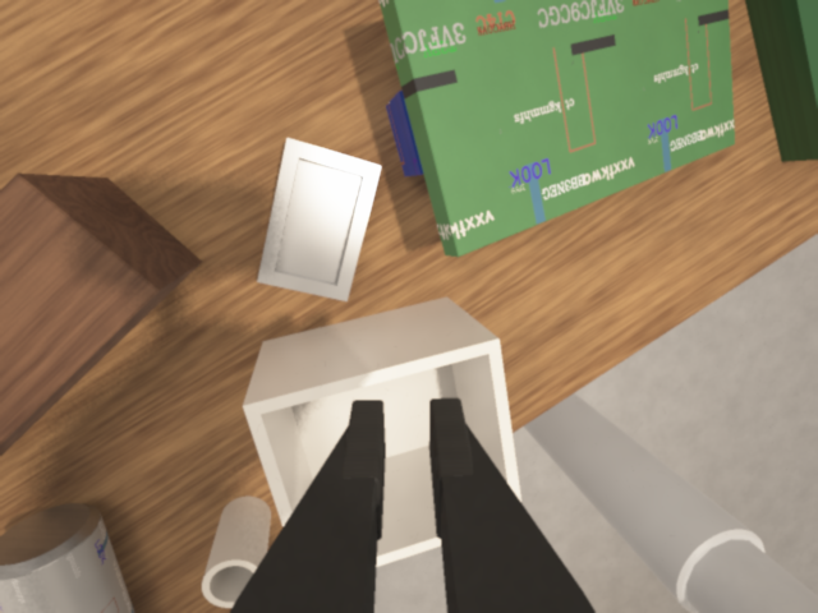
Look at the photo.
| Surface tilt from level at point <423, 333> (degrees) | 90 |
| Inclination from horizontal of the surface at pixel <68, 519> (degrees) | 90 |
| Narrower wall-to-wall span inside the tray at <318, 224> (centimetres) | 4 |
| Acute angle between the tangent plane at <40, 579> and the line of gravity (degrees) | 70 |
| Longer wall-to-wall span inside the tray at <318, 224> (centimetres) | 6 |
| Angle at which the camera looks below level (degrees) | 71 |
